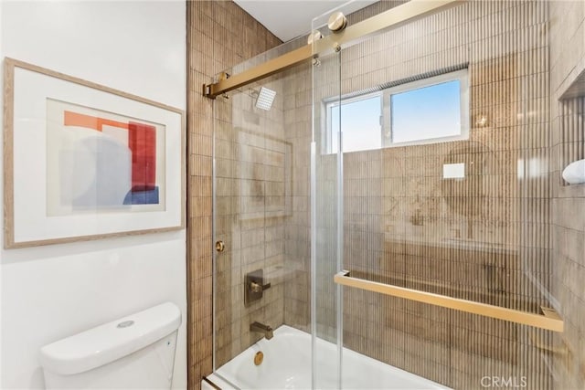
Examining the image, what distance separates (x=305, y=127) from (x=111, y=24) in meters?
0.90

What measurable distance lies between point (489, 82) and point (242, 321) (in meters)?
1.60

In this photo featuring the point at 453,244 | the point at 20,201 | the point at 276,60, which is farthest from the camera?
the point at 276,60

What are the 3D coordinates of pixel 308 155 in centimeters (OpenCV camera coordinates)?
(8, -19, 128)

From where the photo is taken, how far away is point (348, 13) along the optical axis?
121 cm

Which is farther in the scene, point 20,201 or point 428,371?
point 428,371

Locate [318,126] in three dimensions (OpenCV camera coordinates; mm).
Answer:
(121, -319, 1243)

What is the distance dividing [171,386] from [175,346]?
262mm

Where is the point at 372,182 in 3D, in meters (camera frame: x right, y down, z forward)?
(0.37, -0.06, 1.25)

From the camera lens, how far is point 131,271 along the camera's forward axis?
114cm

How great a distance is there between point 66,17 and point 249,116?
2.58 feet

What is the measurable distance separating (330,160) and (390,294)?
64cm

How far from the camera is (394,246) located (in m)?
1.22

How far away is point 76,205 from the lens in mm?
979

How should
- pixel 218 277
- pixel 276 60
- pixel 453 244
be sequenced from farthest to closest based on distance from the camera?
pixel 218 277 → pixel 276 60 → pixel 453 244

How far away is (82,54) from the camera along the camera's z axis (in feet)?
3.30

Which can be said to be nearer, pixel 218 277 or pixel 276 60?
pixel 276 60

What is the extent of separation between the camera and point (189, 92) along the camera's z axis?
1370 mm

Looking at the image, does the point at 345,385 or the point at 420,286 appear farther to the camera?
the point at 345,385

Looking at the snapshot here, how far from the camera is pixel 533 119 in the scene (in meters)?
0.89

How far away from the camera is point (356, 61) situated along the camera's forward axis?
1.17 metres

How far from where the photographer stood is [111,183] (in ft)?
3.51

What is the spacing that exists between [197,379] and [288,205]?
1.04 metres
